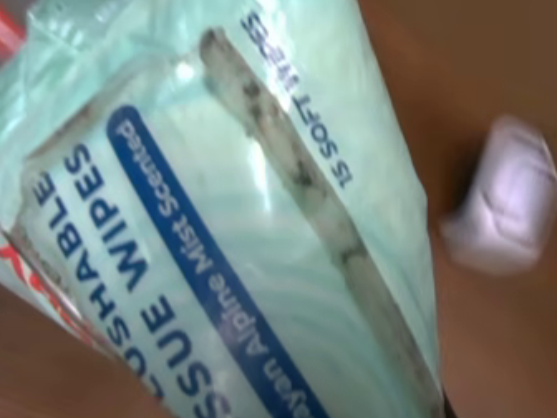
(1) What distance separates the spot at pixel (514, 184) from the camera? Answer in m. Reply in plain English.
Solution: The camera is 0.540 m from the spot at pixel (514, 184).
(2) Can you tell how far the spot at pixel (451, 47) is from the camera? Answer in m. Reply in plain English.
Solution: 0.600 m from the camera.
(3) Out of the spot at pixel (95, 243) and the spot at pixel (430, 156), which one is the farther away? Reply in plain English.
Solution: The spot at pixel (430, 156), it's more distant.
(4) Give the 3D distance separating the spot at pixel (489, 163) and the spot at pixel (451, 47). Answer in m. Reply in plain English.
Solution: About 0.153 m.
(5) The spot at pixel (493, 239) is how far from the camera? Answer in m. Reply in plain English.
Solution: 0.544 m or so.
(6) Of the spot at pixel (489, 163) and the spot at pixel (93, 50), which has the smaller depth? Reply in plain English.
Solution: Looks like the spot at pixel (93, 50).
